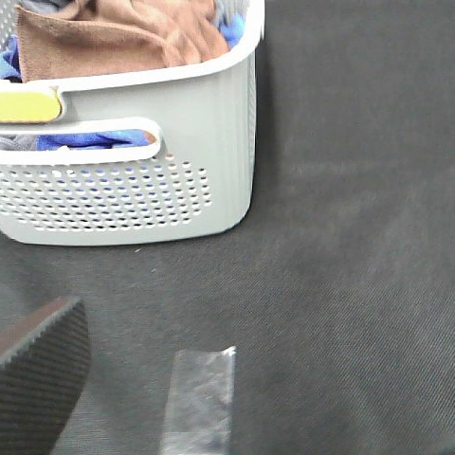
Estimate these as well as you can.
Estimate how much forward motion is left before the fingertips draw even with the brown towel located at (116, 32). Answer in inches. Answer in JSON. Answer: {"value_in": 13.8}
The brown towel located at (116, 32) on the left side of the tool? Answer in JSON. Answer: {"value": true}
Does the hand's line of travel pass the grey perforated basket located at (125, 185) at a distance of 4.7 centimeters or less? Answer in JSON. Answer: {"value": false}
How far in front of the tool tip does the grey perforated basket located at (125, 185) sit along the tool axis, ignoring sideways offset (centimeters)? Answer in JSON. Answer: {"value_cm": 23.5}
